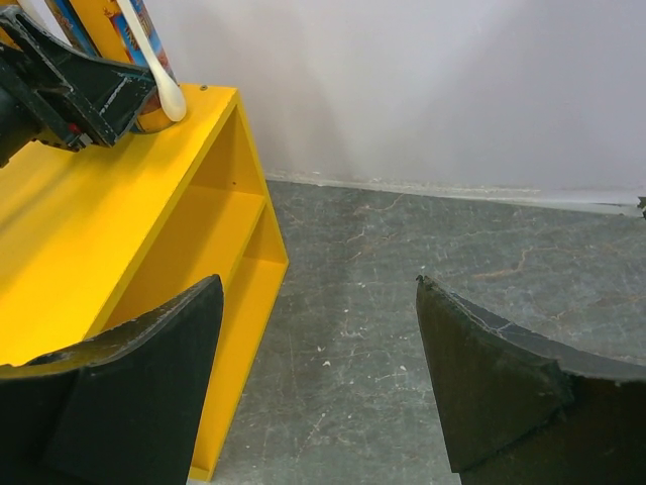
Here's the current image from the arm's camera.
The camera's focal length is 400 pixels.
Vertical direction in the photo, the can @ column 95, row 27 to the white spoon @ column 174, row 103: down.
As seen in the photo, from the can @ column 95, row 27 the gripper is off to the right.
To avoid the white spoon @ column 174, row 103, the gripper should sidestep right.
